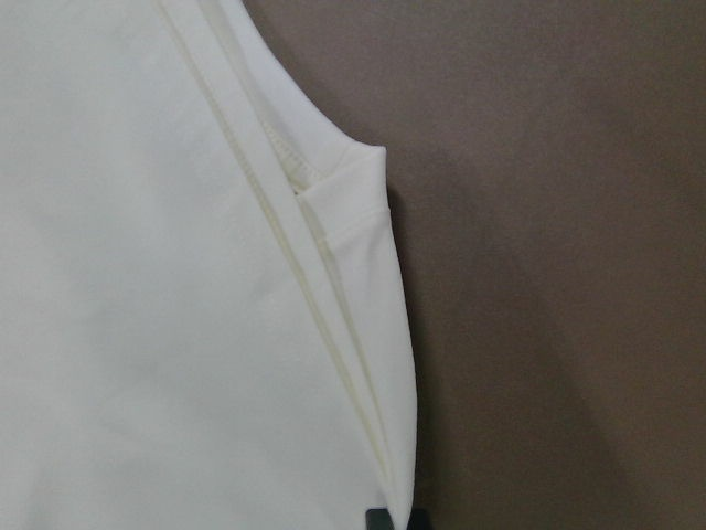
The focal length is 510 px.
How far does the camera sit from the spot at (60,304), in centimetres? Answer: Around 22.3 cm
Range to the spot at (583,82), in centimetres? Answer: Around 17.5 cm
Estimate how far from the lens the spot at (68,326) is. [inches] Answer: Around 8.7 in
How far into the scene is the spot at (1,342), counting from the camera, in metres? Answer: Around 0.231 m
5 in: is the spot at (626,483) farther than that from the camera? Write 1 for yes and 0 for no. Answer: 1
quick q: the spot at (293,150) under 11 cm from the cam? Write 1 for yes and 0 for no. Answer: 0
